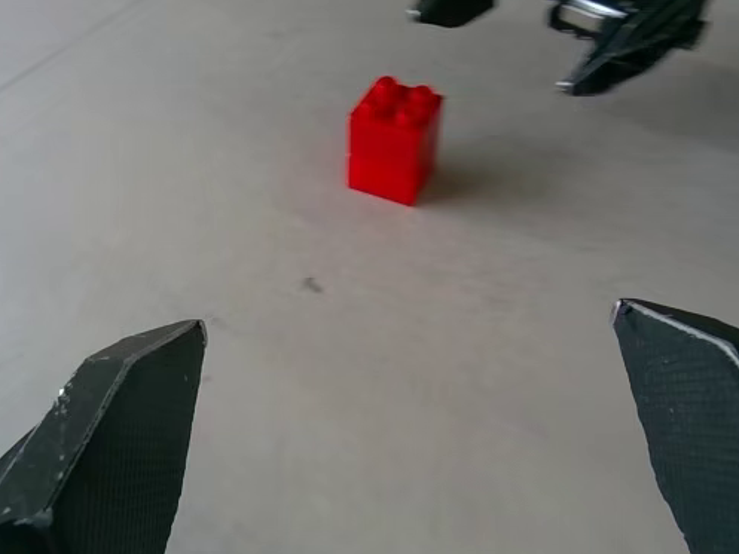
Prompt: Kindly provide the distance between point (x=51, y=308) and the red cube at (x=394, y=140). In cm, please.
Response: 14.4 cm

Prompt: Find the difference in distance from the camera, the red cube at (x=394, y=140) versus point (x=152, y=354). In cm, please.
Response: 15.8 cm

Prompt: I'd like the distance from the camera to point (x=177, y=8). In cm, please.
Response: 37.4 cm

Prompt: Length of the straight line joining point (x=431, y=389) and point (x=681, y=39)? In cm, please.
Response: 19.8 cm

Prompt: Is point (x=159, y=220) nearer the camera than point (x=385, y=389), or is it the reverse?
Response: Point (x=385, y=389)

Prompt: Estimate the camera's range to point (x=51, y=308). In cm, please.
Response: 20.9 cm

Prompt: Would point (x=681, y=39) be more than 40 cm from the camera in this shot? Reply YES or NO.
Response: NO

